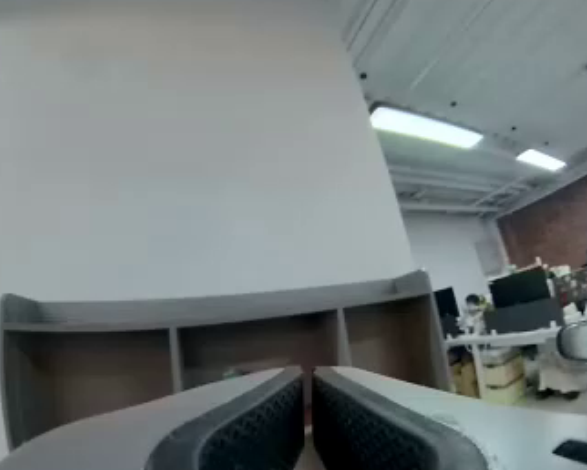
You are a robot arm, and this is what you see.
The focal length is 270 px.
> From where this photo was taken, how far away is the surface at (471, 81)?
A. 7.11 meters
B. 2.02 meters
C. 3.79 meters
B.
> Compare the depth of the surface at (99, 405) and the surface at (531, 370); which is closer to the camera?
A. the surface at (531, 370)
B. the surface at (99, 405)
B.
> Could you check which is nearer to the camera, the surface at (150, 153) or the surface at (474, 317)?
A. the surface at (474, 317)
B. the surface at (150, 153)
B.
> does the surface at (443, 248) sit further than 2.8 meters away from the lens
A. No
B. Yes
B.
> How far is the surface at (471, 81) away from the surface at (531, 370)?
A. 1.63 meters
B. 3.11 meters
B.
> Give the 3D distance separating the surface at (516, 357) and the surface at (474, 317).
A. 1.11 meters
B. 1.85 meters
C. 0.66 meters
C.
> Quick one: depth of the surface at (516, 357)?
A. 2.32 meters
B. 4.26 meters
A.
